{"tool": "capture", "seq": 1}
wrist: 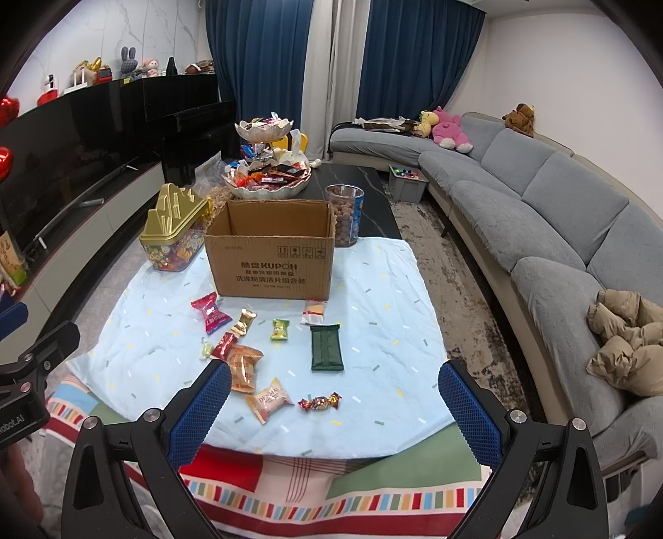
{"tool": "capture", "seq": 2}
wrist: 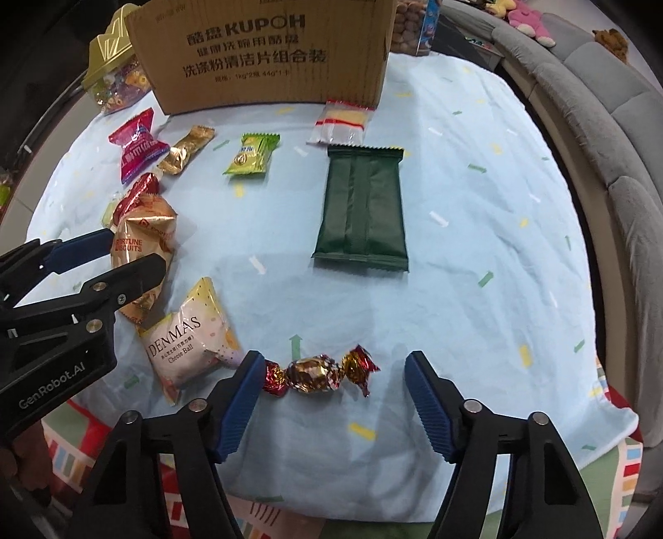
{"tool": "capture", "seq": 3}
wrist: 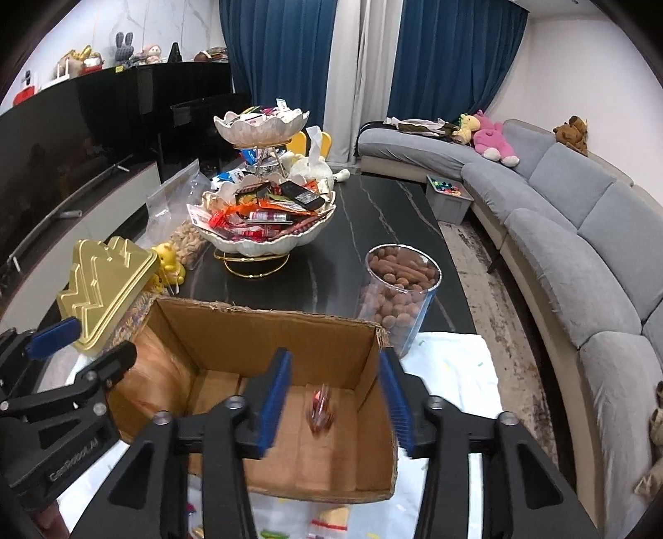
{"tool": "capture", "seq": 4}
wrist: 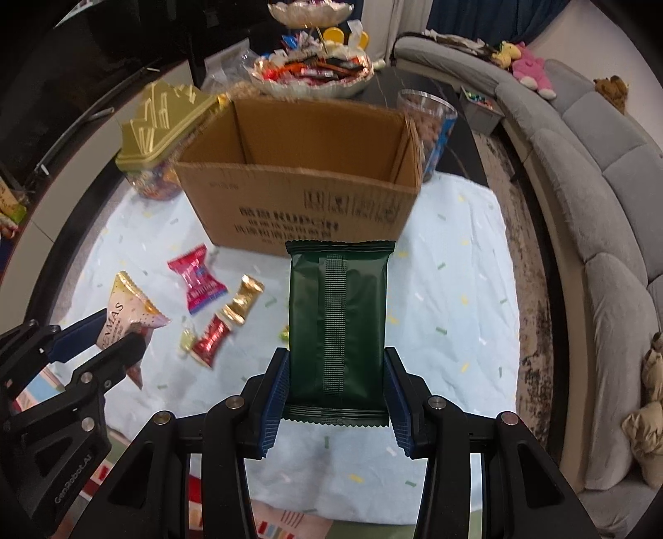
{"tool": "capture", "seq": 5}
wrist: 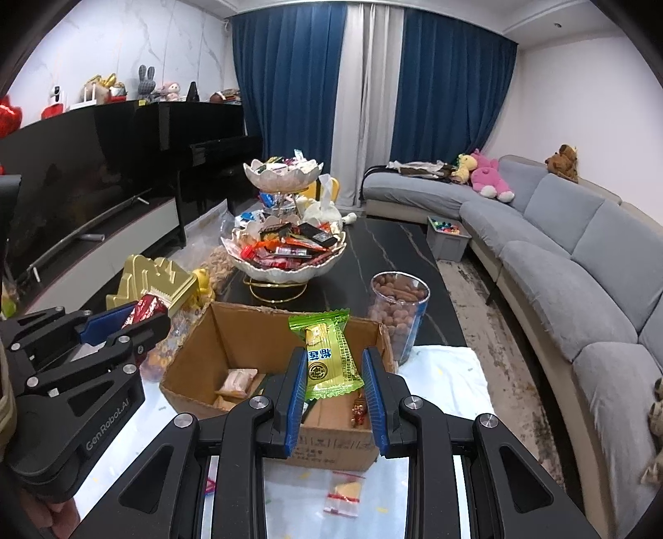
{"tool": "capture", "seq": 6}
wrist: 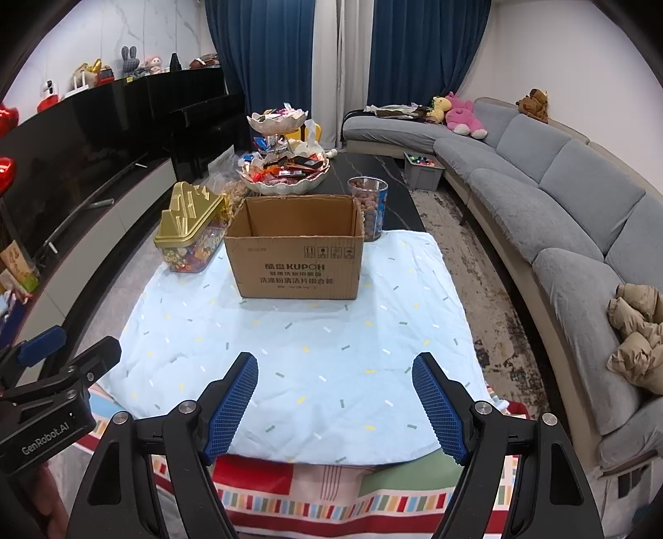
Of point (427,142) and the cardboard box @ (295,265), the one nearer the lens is the cardboard box @ (295,265).
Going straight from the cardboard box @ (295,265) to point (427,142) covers 188.5 centimeters.
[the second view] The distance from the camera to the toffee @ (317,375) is 11.0 centimeters.
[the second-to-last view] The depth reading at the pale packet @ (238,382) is 33.8 centimeters.
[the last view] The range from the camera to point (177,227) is 47.2 centimeters.
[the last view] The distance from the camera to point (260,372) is 38.7 centimeters.
